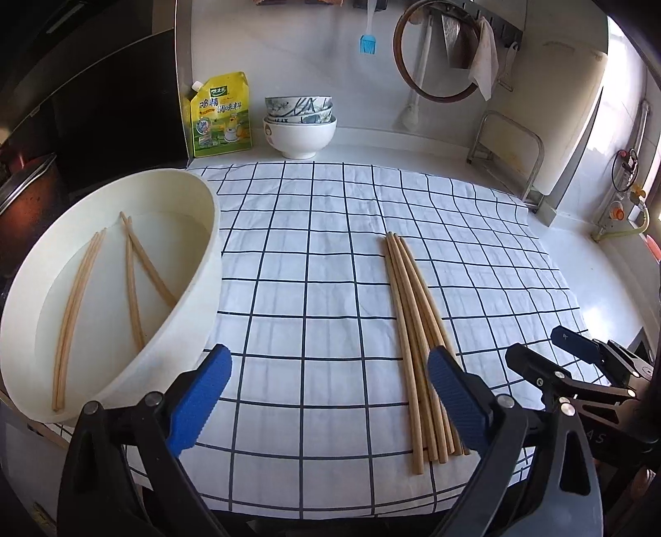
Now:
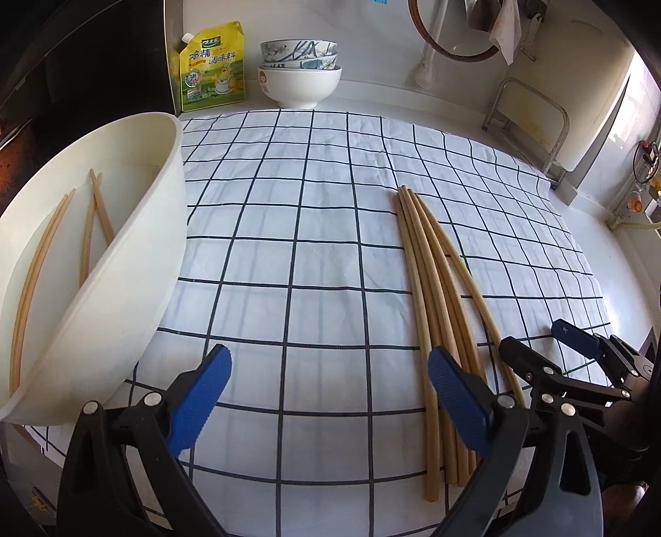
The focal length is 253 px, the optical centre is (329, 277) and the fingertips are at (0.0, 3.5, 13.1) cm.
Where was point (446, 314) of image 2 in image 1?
[423, 333]
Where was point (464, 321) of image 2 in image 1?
[438, 337]
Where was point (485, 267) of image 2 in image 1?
[458, 293]
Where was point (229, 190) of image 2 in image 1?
[249, 239]
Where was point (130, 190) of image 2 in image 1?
[163, 233]
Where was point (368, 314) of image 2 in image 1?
[363, 335]
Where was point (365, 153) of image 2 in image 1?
[359, 202]
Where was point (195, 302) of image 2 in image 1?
[231, 329]
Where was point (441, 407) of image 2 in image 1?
[422, 402]
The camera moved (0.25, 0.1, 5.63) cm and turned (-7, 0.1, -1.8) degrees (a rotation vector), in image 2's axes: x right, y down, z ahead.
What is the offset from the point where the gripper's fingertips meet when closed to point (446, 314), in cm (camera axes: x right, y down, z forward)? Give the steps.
Same point in image 1: (423, 333)
Lens distortion: too large to triangulate
Estimated depth: about 14.8 cm
Right of the camera: about 7.4 cm
Down from the camera: about 2.4 cm
From the fingertips = (right, down, depth) - fingertips = (7.4, 2.4, 14.8) - (0.0, 3.5, 13.1) = (7.4, -1.1, 1.7) cm
Between the fingers? no
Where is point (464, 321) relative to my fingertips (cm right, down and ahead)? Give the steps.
Same point in image 1: (438, 337)
Lens distortion: too large to triangulate
Estimated depth: about 14.7 cm
Right of the camera: about 8.8 cm
Down from the camera: about 2.9 cm
From the fingertips = (right, down, depth) - fingertips = (8.8, 2.9, 14.7) - (0.0, 3.5, 13.1) = (8.8, -0.6, 1.6) cm
Between the fingers? no
